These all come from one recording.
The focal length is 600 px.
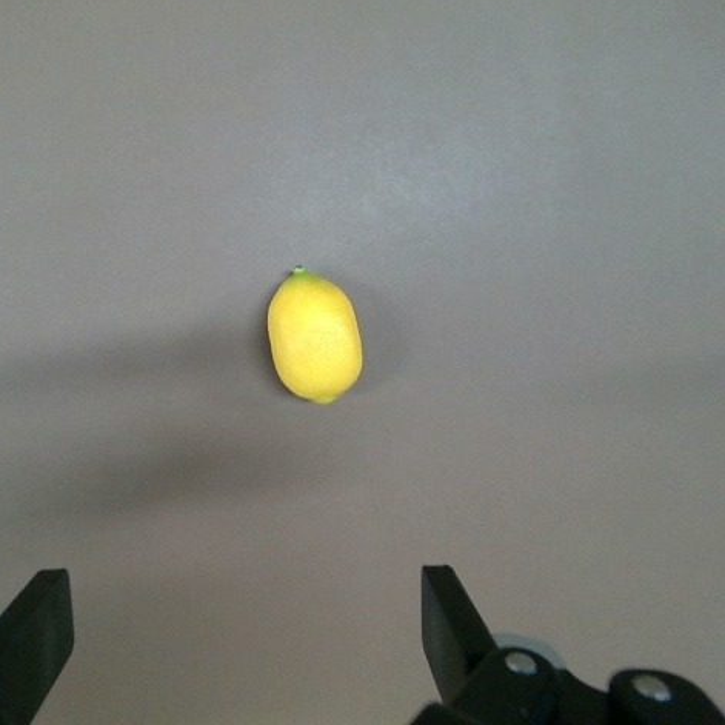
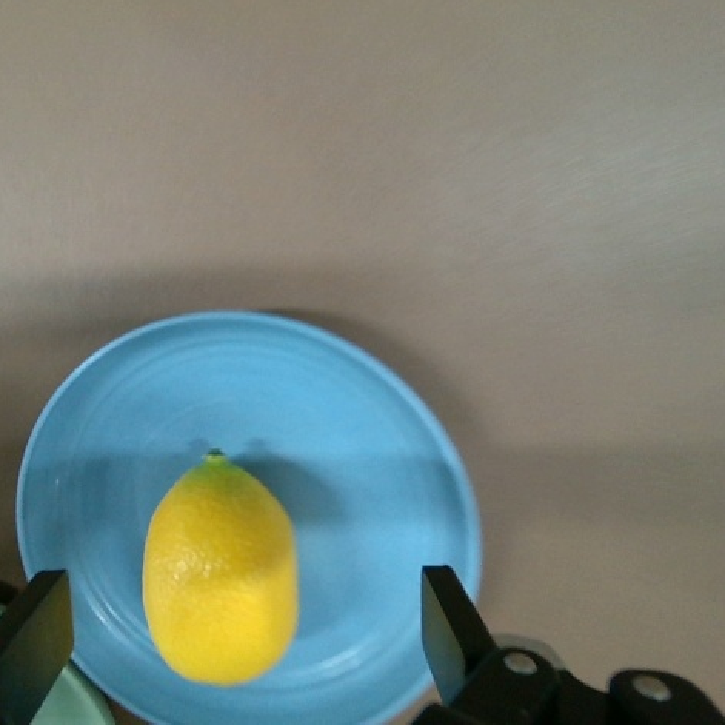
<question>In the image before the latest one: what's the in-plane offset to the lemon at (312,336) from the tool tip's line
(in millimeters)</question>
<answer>right: 29, up: 48</answer>
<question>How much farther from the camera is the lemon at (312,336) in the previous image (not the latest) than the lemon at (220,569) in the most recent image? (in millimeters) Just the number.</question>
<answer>160</answer>
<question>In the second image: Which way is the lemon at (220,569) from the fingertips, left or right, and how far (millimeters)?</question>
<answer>left: 13</answer>
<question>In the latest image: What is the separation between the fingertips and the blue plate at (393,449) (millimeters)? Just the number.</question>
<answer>106</answer>
